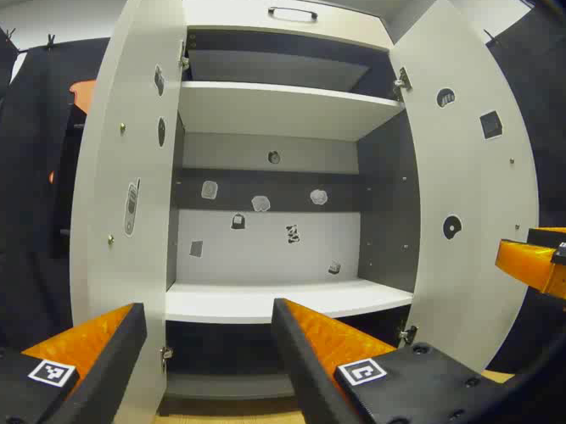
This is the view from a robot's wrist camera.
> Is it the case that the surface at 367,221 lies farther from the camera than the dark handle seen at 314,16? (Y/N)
Y
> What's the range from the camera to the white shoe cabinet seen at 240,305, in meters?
About 0.437 meters
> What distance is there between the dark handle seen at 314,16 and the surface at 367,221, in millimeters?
About 579 millimeters
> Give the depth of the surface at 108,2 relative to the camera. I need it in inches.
About 34.0 inches
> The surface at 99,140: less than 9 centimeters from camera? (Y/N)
N
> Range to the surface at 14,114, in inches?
About 21.4 inches
